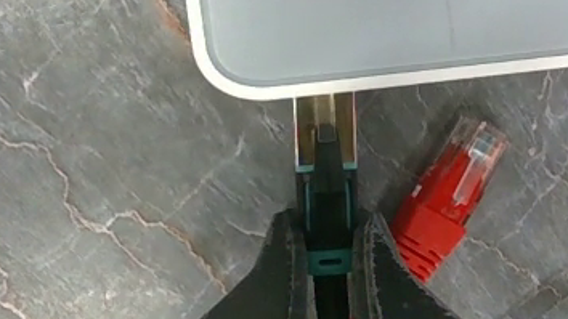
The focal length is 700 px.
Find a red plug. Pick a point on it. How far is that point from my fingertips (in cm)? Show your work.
Where the fingertips would meet: pixel (336, 226), depth ≈ 14.9 cm
Red plug: pixel (427, 223), depth ≈ 15.2 cm
Ahead = object depth - fingertip depth = 15.2 - 14.9 = 0.3 cm
Right of the fingertips ≈ 2.0 cm
Down from the fingertips ≈ 0.0 cm
Distance = sqrt(ahead^2 + right^2 + down^2) = sqrt(0.3^2 + 2.0^2 + 0.0^2) = 2.0 cm
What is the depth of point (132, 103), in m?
0.143
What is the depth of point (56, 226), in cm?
14.6
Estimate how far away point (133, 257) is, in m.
0.150
